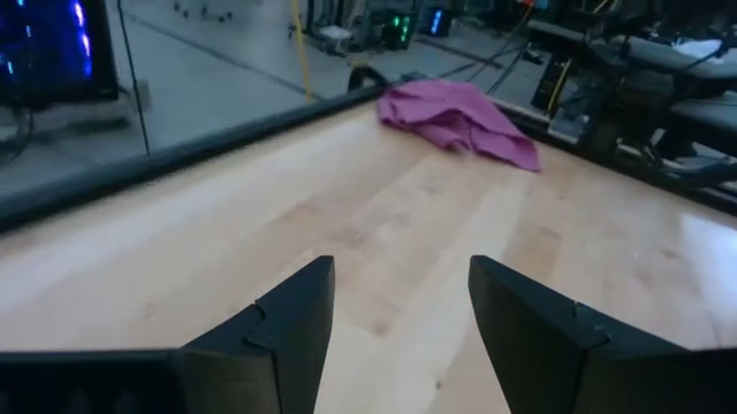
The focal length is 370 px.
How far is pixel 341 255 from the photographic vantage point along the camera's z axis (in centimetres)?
31.5

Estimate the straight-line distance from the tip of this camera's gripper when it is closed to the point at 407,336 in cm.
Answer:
16.7

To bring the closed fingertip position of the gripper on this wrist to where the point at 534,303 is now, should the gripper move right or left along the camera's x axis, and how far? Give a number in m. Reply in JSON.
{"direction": "right", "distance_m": 0.023}

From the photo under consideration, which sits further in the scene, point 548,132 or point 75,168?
point 75,168

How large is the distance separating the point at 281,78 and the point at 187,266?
9.975ft

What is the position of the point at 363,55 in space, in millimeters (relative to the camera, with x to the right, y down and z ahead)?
(-86, -1618, 3887)

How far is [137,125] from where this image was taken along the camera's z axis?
2.019 m

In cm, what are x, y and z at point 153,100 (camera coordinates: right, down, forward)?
(-134.3, -67.8, 227.9)

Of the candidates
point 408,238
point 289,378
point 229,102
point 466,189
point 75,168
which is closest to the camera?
point 289,378

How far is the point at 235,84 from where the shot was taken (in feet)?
9.022

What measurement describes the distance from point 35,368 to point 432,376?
0.772 feet

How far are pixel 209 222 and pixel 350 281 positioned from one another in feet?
0.429

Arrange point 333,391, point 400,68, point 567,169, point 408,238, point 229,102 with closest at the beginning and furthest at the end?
point 333,391
point 408,238
point 567,169
point 229,102
point 400,68

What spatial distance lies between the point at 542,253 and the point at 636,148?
0.380 meters

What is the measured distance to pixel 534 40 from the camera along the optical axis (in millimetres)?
1037

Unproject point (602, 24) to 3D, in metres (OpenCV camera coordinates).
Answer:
(0.449, -0.361, 0.716)

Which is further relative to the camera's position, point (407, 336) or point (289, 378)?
point (407, 336)

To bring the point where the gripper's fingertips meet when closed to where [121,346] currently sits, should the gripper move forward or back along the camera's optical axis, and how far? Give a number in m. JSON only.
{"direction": "forward", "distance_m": 0.104}

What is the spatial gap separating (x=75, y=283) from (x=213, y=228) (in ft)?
0.322

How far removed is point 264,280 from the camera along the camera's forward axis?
0.276 metres

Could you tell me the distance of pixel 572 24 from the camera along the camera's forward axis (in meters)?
0.969

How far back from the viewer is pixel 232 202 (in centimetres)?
34.2

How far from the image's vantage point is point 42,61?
1.693 m

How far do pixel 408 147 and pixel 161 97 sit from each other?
2.384 meters

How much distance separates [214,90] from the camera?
2.601 meters

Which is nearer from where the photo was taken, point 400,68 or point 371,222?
point 371,222

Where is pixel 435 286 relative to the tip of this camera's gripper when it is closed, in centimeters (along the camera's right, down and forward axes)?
(4.3, 4.4, 19.7)
